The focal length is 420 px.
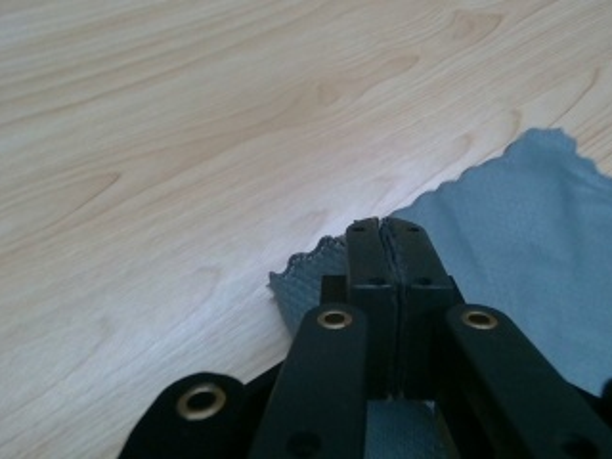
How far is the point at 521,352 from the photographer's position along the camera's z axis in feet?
0.204

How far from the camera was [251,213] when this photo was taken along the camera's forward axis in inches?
7.03

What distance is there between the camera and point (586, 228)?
0.174 meters

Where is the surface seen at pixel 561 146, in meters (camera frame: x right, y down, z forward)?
(0.126, -0.041, 0.193)

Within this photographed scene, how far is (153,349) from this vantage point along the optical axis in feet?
0.504

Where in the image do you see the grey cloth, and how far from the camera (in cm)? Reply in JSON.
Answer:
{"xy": [549, 251], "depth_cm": 16.9}

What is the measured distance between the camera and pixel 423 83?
21.4cm

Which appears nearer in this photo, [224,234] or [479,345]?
[479,345]

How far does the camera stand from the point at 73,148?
0.637ft

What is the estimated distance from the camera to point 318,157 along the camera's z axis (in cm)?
19.2

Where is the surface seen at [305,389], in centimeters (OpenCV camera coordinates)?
(0.0, 2.2, 5.8)

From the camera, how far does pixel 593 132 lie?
0.198 m

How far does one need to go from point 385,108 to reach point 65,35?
173 millimetres

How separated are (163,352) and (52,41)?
0.180 metres

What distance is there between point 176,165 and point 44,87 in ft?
0.274

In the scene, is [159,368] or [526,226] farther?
[526,226]

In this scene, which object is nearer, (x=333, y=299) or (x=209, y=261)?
(x=333, y=299)

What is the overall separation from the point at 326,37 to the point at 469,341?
0.207m
